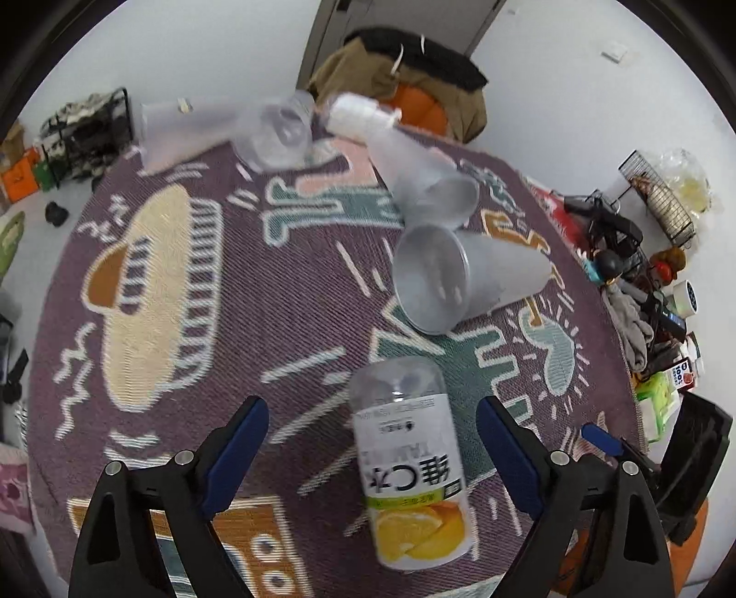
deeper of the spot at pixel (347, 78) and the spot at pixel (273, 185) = The spot at pixel (347, 78)
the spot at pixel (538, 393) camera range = 10.1 in
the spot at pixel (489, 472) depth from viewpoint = 7.9 in
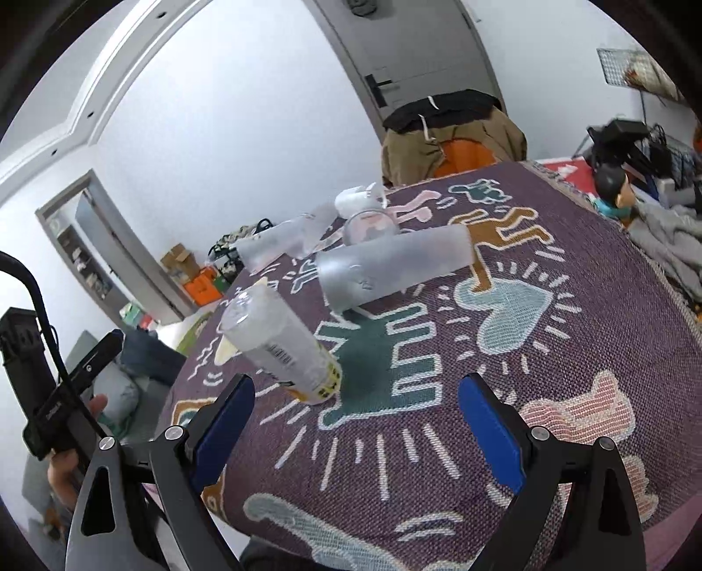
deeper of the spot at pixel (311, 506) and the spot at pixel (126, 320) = The spot at pixel (126, 320)
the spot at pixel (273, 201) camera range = 74.6 in
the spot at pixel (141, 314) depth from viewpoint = 109.9 in
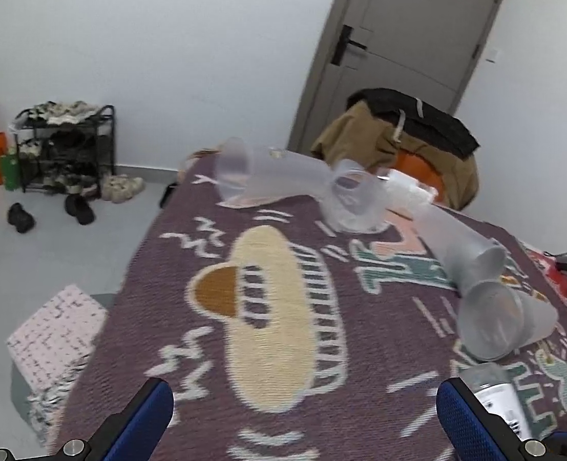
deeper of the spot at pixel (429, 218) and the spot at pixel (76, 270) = The spot at pixel (76, 270)
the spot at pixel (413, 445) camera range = 7.3 in
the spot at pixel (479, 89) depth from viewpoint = 54.5 in
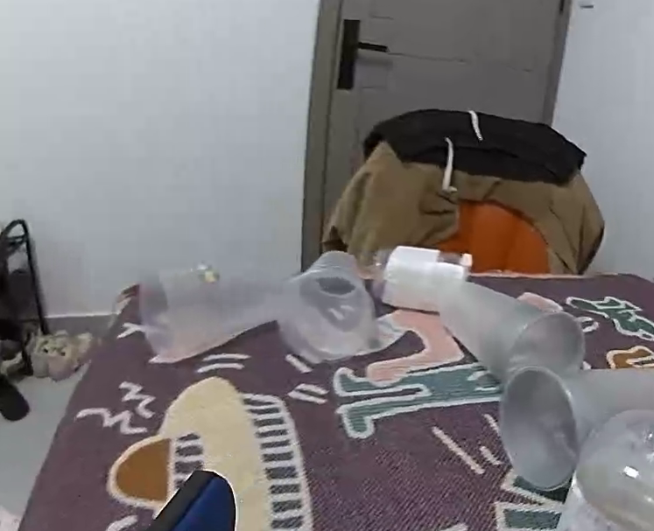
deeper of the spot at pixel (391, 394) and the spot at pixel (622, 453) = The spot at pixel (391, 394)
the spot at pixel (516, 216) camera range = 45.4 in
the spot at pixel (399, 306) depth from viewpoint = 22.9 in
